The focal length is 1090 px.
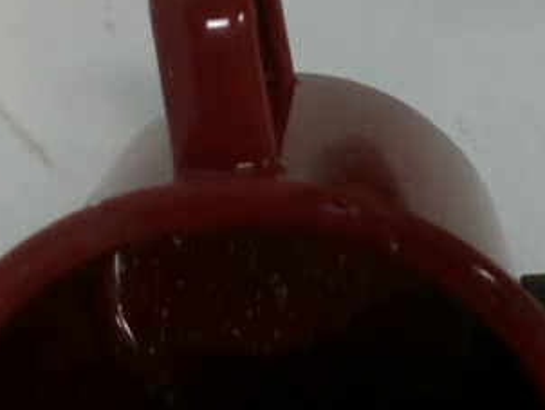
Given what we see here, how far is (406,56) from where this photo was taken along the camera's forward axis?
295 millimetres

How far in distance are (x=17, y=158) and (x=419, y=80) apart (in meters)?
0.118

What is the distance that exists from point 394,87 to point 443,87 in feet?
0.044

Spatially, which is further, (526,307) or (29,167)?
(29,167)

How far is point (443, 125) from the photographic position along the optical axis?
292 millimetres

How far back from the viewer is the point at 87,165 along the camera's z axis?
31.5 centimetres

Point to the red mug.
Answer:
[258,376]

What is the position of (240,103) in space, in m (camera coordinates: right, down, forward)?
(-0.004, -0.013, 0.135)

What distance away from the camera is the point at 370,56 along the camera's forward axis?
0.298m

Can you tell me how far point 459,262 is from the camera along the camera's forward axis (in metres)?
0.128

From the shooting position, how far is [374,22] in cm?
29.8

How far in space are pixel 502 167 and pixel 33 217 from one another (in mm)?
133

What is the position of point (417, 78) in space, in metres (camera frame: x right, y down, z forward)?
(0.039, -0.034, 0.294)

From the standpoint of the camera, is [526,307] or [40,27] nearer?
[526,307]

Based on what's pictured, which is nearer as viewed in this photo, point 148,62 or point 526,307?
point 526,307

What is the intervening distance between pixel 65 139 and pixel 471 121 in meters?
0.116

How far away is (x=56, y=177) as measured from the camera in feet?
1.039

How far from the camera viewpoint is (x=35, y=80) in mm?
321
